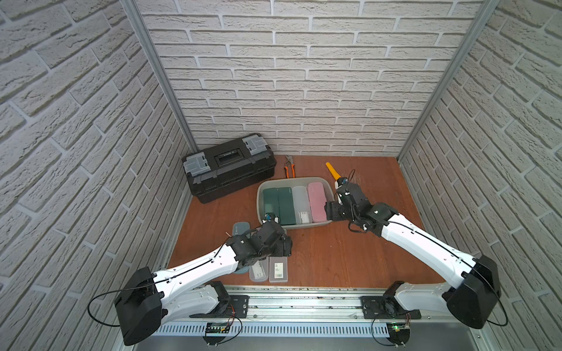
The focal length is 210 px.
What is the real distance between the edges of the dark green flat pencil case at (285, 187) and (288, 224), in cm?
19.8
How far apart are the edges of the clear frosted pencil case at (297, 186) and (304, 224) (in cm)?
20.2
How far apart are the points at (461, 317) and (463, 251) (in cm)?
49.0
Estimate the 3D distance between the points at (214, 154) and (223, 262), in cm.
60.8
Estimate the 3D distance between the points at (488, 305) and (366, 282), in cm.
42.9
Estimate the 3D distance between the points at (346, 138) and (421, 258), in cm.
79.7
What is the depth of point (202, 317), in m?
0.73
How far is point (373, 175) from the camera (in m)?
1.16
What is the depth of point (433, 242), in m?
0.48
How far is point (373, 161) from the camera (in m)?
1.23
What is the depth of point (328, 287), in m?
0.81
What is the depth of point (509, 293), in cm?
65.1
